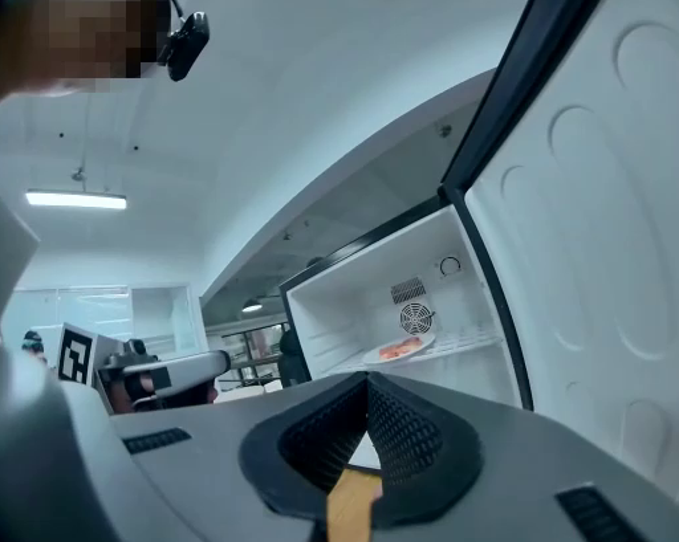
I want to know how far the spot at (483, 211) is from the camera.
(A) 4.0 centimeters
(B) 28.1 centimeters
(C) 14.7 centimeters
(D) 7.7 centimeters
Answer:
(C)
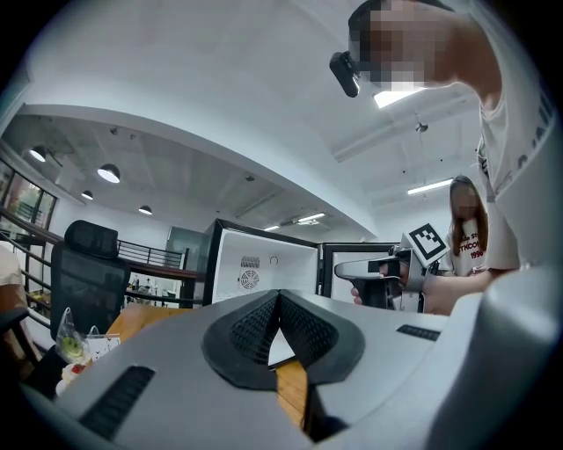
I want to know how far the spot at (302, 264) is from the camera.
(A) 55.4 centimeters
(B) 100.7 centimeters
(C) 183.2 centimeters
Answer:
(A)
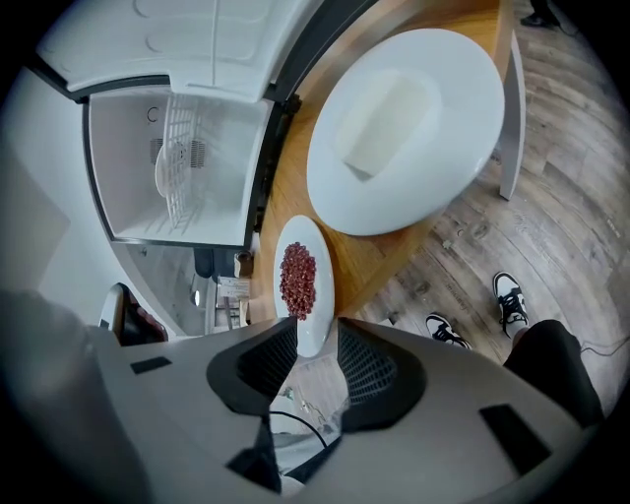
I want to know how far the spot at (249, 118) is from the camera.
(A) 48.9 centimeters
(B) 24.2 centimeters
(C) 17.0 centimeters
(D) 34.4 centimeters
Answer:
(D)
